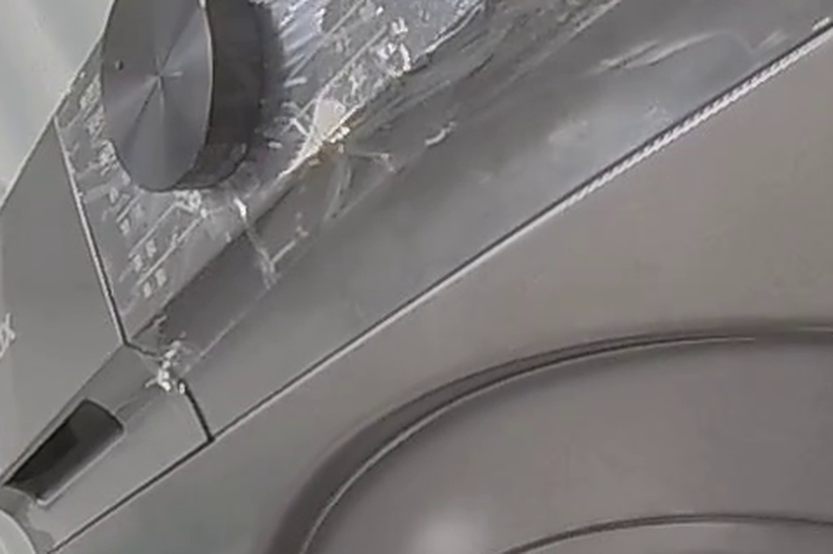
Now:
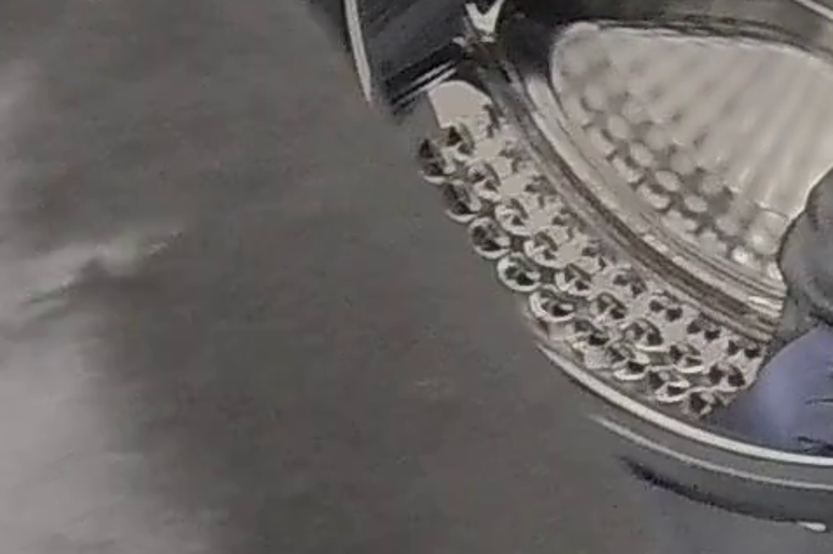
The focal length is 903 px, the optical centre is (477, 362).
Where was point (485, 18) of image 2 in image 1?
out of view
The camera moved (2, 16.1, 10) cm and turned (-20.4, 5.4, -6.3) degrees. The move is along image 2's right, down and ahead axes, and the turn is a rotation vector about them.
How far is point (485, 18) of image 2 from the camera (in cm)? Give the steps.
Same point in image 1: out of view, so can't triangulate
Depth by eye ~ 56.5 cm
